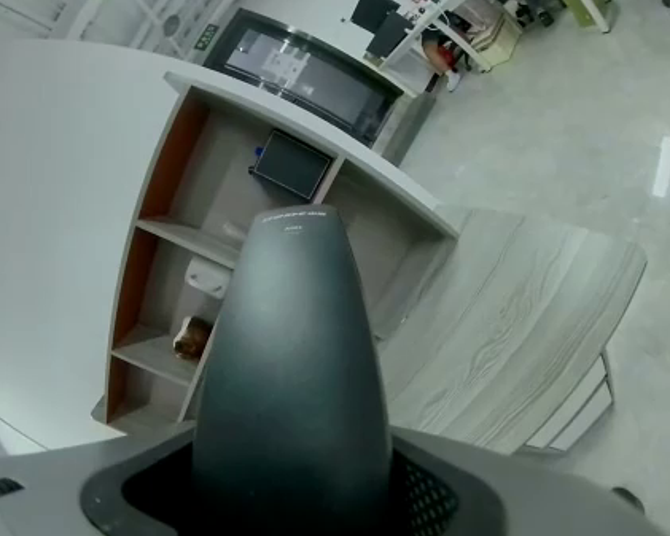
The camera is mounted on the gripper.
Query: Given 3.3 centimeters, is the handset at x=293, y=366 nearer the camera than that? True or false?
Result: False
Query: the depth at pixel x=277, y=309?
Result: 8.6 centimeters
Query: From the camera, how far is pixel x=381, y=104?
Result: 288.8 centimeters
